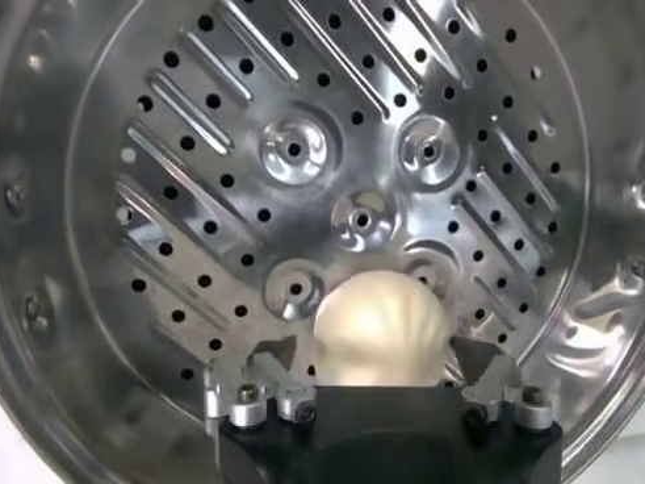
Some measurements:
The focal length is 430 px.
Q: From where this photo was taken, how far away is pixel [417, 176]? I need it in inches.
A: 9.1in
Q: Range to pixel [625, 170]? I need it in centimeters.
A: 22.1cm
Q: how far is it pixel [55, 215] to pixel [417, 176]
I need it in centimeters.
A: 16.9cm
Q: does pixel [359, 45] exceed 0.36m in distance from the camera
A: no
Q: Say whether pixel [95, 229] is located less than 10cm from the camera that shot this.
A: no
